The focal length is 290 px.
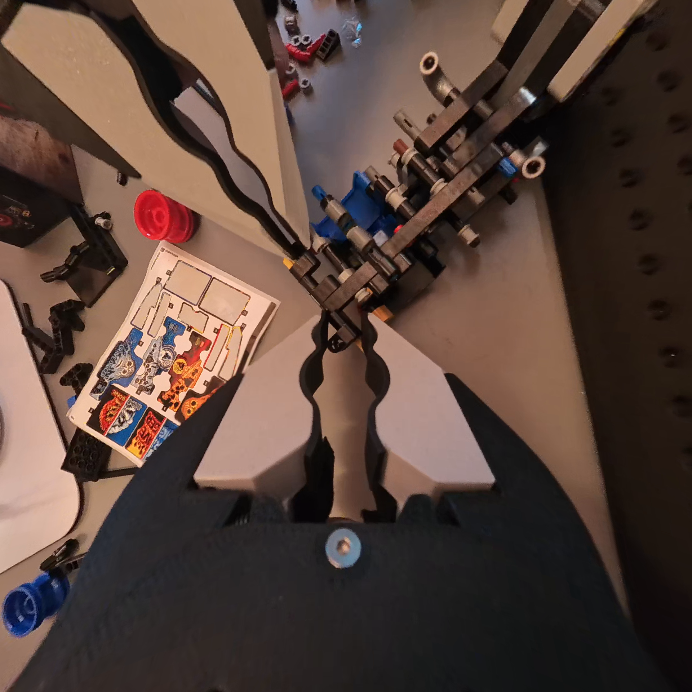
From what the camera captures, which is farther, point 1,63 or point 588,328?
point 588,328

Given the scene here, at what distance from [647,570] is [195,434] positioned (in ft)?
0.663

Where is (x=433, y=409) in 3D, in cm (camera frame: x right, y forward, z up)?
(2.4, 8.1, -1.8)

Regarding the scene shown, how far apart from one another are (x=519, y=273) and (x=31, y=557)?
0.393 metres

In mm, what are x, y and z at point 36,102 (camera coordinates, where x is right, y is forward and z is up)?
(-96, 90, 75)

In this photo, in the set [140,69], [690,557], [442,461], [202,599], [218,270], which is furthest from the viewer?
[218,270]

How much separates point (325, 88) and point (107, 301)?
22.1 cm

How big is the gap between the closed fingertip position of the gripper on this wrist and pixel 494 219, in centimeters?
10.5

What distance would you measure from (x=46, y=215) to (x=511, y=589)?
345mm

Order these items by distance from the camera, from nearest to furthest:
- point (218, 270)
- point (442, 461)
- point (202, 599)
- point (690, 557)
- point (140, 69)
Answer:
1. point (202, 599)
2. point (442, 461)
3. point (140, 69)
4. point (690, 557)
5. point (218, 270)

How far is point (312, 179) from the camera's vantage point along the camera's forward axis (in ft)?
0.637

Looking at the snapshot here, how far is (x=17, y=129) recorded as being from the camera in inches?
7.94

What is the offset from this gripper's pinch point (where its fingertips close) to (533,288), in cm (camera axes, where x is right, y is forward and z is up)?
(10.4, 1.0, 1.6)

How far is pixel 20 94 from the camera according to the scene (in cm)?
8.8

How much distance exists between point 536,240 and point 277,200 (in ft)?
0.467

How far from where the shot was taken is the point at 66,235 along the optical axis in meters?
0.235

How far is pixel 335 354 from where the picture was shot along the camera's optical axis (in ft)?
0.598

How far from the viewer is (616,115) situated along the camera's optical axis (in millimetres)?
142

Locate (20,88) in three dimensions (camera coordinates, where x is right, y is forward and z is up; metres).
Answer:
(-0.098, 0.087, 0.078)

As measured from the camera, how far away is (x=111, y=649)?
1.54 inches

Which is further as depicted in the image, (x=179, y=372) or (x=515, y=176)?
(x=179, y=372)

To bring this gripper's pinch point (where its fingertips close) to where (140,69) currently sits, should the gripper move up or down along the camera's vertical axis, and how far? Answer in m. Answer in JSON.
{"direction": "up", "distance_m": 0.070}

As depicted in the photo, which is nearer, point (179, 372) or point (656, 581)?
point (656, 581)

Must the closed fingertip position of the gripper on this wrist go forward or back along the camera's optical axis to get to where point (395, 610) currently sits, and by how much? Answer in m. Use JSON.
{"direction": "back", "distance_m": 0.109}

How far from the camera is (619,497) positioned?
0.461ft

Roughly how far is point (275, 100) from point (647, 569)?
0.817 ft

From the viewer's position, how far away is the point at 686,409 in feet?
0.417
